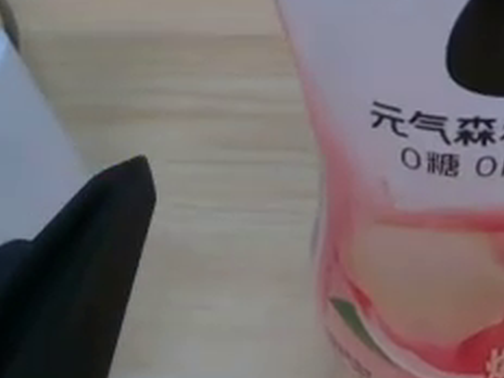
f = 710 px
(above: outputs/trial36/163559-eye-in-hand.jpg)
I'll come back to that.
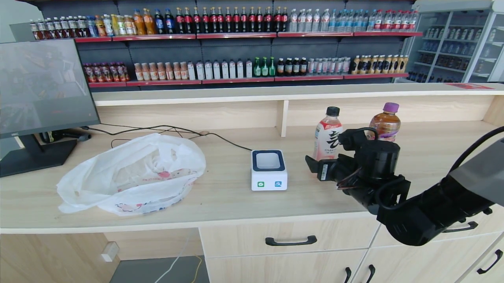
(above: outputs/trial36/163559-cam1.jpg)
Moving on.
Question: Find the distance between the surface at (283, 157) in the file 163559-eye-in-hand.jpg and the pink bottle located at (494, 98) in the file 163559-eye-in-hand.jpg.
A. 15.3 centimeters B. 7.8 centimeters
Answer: A.

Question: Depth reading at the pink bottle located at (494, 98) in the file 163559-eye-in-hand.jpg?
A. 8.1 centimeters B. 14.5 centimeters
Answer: A.

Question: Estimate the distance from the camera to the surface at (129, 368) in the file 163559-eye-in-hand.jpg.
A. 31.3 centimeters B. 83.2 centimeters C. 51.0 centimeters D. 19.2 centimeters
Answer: D.

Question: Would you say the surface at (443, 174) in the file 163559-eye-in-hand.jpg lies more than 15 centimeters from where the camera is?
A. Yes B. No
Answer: B.

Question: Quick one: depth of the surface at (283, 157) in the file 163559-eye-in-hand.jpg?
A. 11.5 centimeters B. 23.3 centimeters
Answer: B.

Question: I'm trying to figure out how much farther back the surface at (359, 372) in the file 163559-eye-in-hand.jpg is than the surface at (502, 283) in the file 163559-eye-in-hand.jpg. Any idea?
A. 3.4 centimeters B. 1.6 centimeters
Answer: A.

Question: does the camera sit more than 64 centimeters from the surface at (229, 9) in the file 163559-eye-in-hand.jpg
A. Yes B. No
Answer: B.

